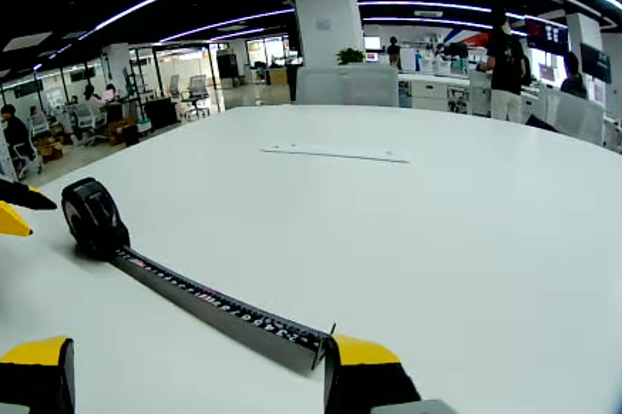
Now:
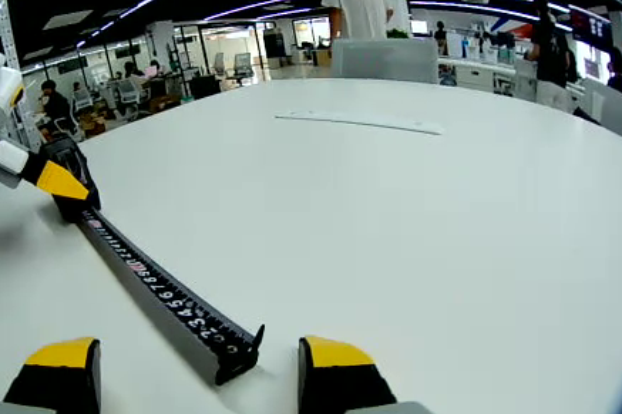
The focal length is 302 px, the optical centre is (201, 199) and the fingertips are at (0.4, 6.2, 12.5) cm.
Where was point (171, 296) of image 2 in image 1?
[239, 314]
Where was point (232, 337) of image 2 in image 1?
[311, 339]
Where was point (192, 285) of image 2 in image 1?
[253, 303]
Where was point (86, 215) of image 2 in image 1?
[121, 254]
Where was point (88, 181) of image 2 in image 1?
[117, 223]
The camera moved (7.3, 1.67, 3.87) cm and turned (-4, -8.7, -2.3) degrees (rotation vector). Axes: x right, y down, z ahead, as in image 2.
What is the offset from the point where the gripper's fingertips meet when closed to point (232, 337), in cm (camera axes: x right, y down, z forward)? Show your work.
In image 1: (311, 339)
Lens distortion: too large to triangulate
Estimated depth ≈ 12.2 cm
Right of the camera ≈ 1.4 cm
Down from the camera ≈ 6.0 cm
From the fingertips = (right, down, depth) − fingertips = (1.4, 6.0, 12.2) − (0.4, 6.2, 12.5) = (1.0, -0.2, -0.3) cm
If I closed now, would that point be between the fingertips? yes
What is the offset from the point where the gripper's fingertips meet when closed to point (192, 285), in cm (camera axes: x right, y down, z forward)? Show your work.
In image 1: (253, 303)
Lens distortion: small
With the camera's turn undone = (253, 303) rotated by (4, 8.7, 2.3) degrees = (296, 286)
Parallax in x = 296 − 192 = 104 px
Pixels from centre = 296 − 201 = 95 px
Depth = (focal length × move right − pixels from centre × move ahead) / parallax = (302 × 7.3 − 95 × 3.87) / 104 = (2204.6 − 367.65) / 104 = 1836.95 / 104 = 17.7 cm
Right of the camera = (x − centre x) × depth / focal length = (192 − 201) × 17.7 / 302 = -0.5 cm
Down from the camera = (y − centre y) × depth / focal length = (285 − 199) × 17.7 / 302 = 5.0 cm
From the fingertips = (right, down, depth) − fingertips = (-0.5, 5.0, 17.7) − (0.4, 6.2, 12.5) = (-0.9, -1.2, 5.2) cm
If I closed now, would that point be between the fingertips? no
